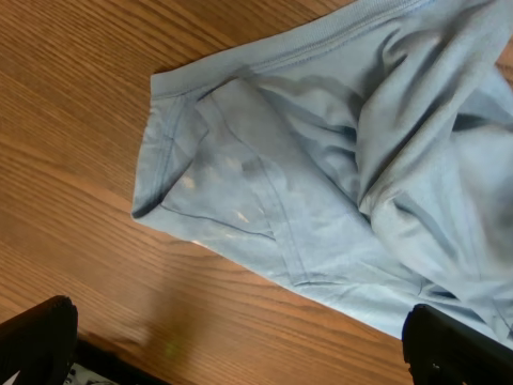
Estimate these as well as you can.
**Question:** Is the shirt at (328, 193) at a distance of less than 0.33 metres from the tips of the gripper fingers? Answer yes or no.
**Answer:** yes

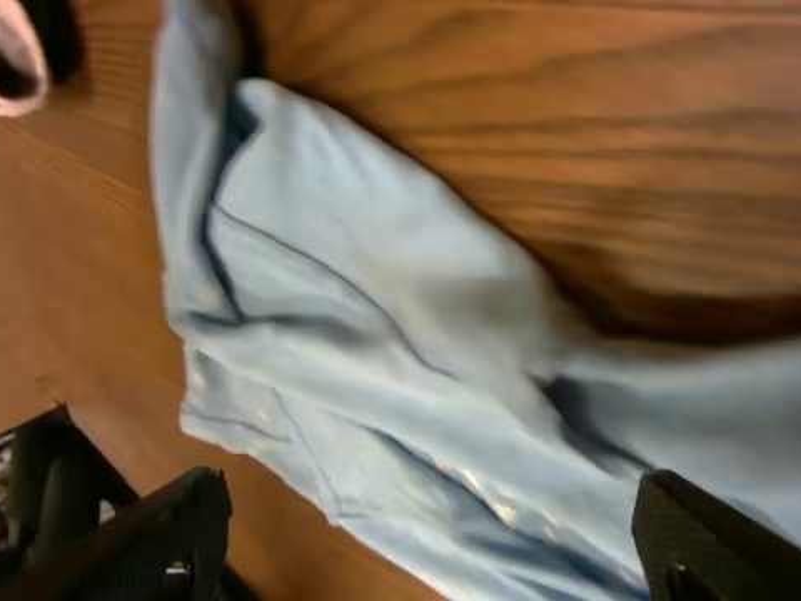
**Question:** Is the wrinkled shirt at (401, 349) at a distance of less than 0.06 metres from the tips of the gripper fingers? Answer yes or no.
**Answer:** no

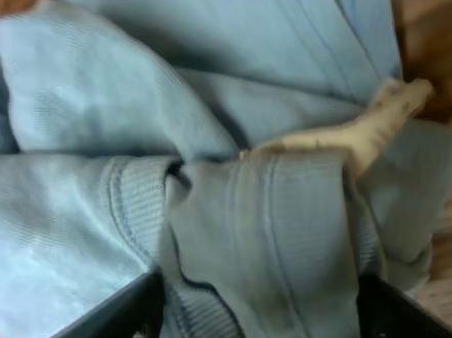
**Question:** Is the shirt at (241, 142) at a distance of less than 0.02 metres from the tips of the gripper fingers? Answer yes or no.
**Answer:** no

